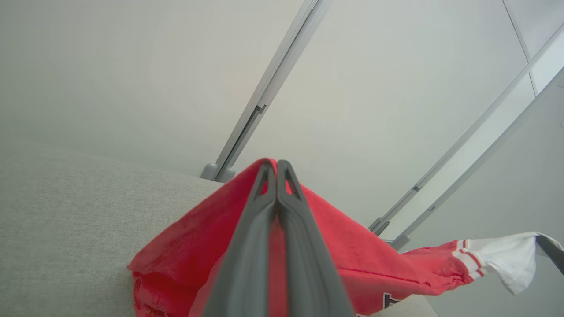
What's the camera's distance to the spot at (248, 31) (mm)? No need to be exact.
=> 554
Compare the depth of the spot at (324, 53) and the spot at (420, 179). Which is farther?
=> spot at (420, 179)
Which is at less depth: the spot at (338, 44) or the spot at (318, 246)?
=> spot at (318, 246)
depth of the spot at (68, 108)
Measure in mm. No need to be exact.
=> 507
What's the distance from my viewpoint to the spot at (505, 82) (mm)? No need to be exact.
=> 1015
